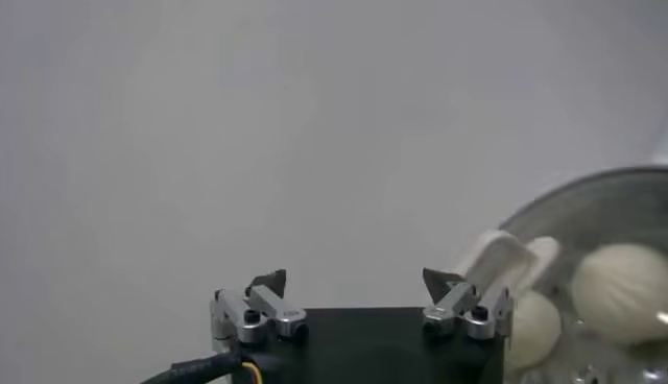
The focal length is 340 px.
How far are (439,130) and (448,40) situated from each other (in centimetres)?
16.1

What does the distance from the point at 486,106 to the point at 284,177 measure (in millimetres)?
376

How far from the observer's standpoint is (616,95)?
0.615 meters

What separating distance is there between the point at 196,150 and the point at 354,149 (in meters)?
0.270

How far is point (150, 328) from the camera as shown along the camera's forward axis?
58.7cm

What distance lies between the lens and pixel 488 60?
603 millimetres

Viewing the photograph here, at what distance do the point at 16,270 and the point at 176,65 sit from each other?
445 mm

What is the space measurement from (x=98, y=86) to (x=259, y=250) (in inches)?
15.46

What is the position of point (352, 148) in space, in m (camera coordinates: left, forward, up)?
(-0.026, 0.591, 0.080)

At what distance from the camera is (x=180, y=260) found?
0.586 metres

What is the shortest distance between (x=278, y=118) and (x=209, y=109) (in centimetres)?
11.9

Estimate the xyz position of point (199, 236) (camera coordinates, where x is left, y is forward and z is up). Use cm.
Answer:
(23.6, 58.6, -7.0)

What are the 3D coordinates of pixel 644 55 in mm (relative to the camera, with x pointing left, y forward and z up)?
(-560, 619, 254)

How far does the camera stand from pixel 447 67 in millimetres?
599

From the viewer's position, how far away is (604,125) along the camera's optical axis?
0.613 meters

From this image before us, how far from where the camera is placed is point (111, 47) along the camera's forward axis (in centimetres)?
57.9

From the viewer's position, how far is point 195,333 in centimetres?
58.9

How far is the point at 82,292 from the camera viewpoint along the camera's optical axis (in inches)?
22.99
